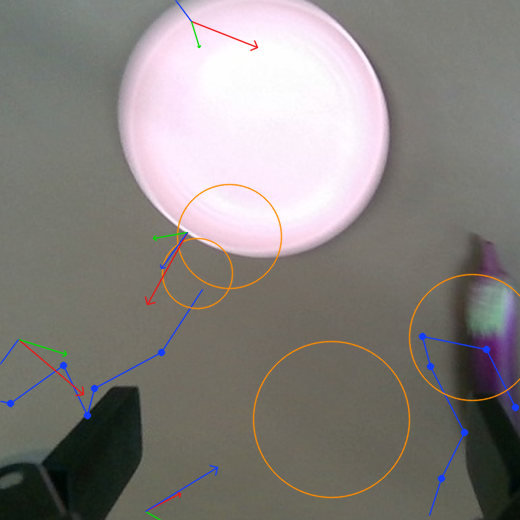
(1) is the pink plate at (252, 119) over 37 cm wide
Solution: No.
